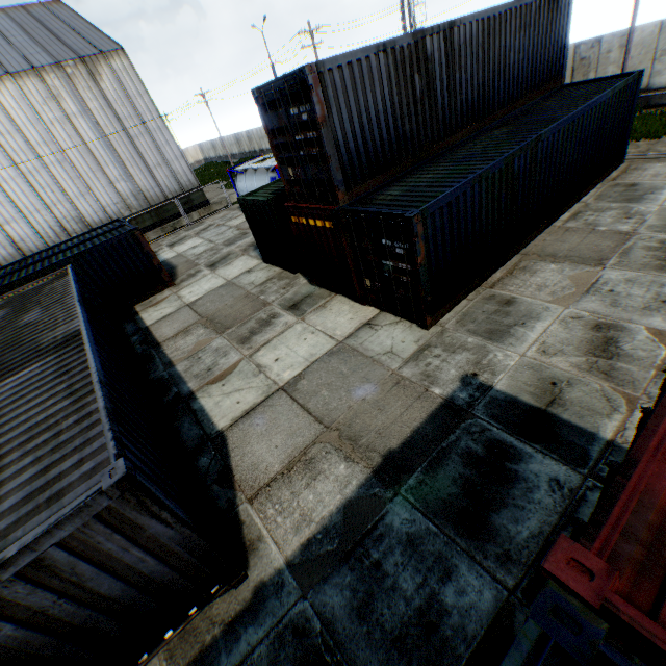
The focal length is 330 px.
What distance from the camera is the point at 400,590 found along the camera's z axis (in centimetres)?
451

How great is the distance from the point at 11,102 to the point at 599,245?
3240 centimetres

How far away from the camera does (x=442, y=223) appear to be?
7586mm

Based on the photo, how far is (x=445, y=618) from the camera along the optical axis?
13.7 ft

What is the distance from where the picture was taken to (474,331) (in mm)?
8047

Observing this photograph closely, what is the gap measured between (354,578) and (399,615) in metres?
0.73

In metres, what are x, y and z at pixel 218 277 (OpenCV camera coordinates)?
(-5.38, -2.61, 15.59)

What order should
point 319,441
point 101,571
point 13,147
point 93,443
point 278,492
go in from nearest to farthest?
point 101,571
point 93,443
point 278,492
point 319,441
point 13,147

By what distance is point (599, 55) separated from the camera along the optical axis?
18234 millimetres

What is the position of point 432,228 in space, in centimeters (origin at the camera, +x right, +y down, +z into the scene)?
(222, -233, 743)

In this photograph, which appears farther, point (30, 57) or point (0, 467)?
point (30, 57)

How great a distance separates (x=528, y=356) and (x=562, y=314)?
5.37 feet

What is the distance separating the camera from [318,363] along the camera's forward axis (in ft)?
28.5

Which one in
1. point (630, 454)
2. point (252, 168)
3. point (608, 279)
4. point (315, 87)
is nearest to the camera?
point (630, 454)

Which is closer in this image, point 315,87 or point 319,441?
point 319,441

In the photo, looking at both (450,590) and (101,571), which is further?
(450,590)

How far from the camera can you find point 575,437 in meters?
5.45

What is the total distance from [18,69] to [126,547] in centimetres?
3141

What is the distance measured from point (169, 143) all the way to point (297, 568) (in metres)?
30.2

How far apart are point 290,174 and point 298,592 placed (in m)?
9.75

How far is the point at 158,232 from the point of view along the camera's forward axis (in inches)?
1021

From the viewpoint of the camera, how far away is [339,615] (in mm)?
4480

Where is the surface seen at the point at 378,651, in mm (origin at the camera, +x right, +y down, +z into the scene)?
(557, 3925, 4098)
